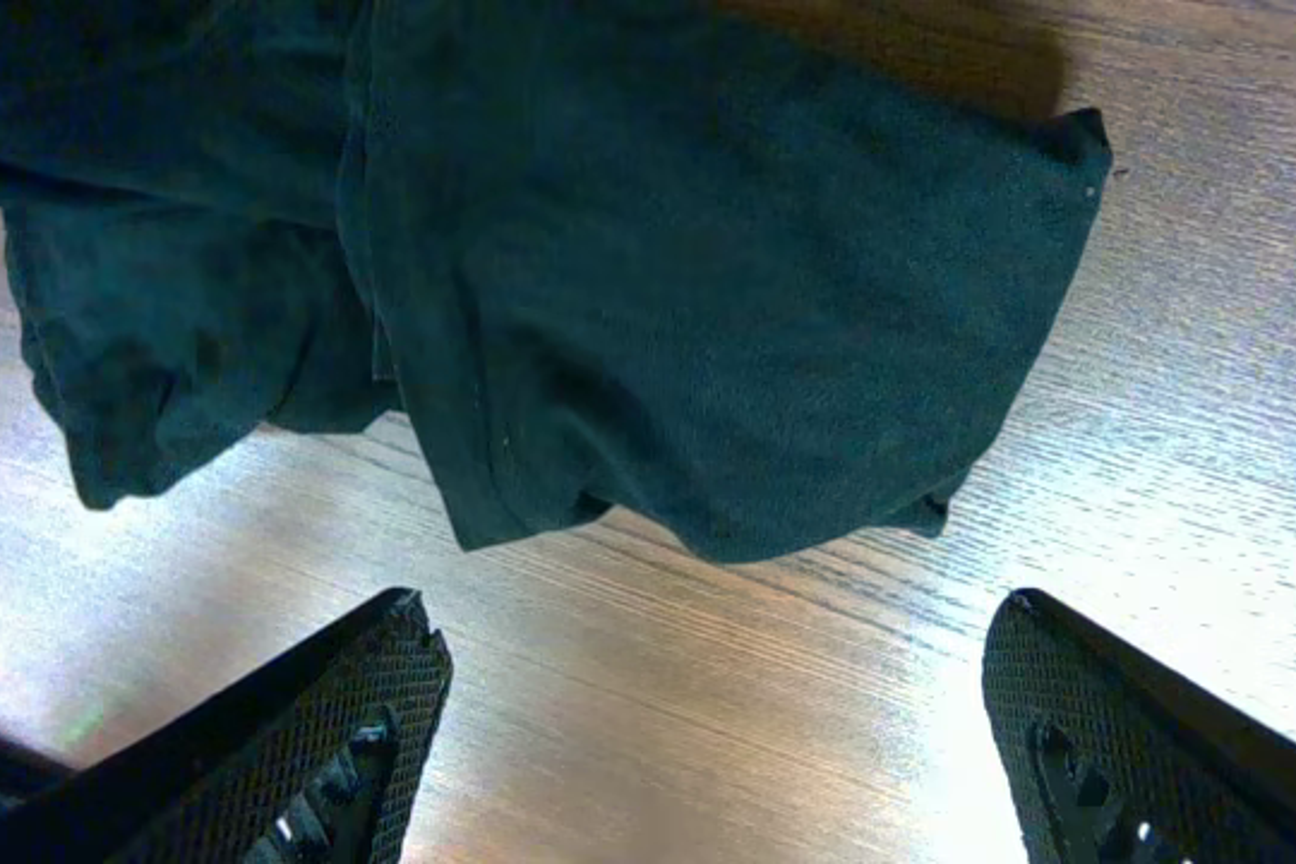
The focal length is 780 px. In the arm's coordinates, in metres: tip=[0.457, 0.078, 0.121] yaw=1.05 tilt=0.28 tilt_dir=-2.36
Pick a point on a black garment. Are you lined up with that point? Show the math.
Black garment: pixel (687, 260)
Going straight down, the gripper lands at: (823, 444)
Offset right in the image ≈ -0.032 m
Offset up in the image ≈ 0.040 m
Image right, in the arm's axes = (cos(yaw), sin(yaw)) = (cos(1.05), sin(1.05)) = (0.498, 0.867)
Image up, in the arm's axes = (-sin(yaw), cos(yaw)) = (-0.867, 0.498)
Move = offset right × image right + offset up × image up = -0.032 × (0.498, 0.867) + 0.040 × (-0.867, 0.498) = (-0.051, -0.008) m
New position = tip + move = (0.457, 0.078) + (-0.051, -0.008) = (0.406, 0.070) m
Length of the move = √((-0.051)² + (-0.008)²) = 0.052 m
Lined up (within 0.02 m)? 0.052 ≥ 0.02, so no
